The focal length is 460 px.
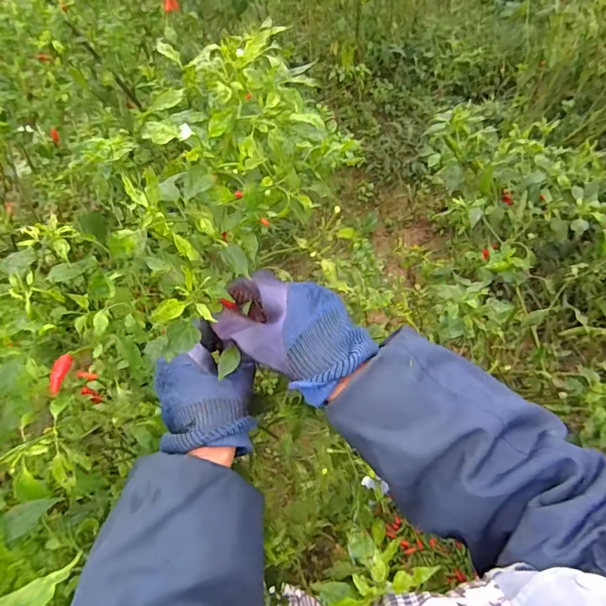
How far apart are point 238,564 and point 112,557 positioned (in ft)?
0.28

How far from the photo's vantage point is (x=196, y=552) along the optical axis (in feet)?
1.04

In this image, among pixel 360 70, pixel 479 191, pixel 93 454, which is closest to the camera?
pixel 93 454

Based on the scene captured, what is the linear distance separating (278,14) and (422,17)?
2.299 feet

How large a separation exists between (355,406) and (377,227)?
60.09 inches

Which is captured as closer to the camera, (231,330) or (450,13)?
(231,330)

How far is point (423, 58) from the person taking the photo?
2.02m

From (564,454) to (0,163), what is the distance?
88.3 cm

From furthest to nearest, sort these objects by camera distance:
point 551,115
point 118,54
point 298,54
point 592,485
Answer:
point 298,54, point 551,115, point 118,54, point 592,485

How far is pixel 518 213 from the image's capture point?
1.851 feet

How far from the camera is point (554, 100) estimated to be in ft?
4.55

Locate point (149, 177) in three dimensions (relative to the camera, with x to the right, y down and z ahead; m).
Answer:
(-0.101, -0.083, 0.305)

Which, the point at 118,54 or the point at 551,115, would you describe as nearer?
the point at 118,54

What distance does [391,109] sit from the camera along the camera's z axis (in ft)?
6.53

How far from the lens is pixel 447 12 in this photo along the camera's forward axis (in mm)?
2187

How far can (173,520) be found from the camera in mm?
326

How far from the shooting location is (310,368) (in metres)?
0.35

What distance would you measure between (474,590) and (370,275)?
2.537 feet

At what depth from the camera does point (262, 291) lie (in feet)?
1.17

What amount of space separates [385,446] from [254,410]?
0.492ft

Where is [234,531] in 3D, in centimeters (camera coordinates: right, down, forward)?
(-4.9, 16.4, 33.3)

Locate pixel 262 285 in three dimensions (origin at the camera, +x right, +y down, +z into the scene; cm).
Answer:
(-3.1, -1.3, 35.7)

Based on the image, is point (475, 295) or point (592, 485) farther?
point (475, 295)
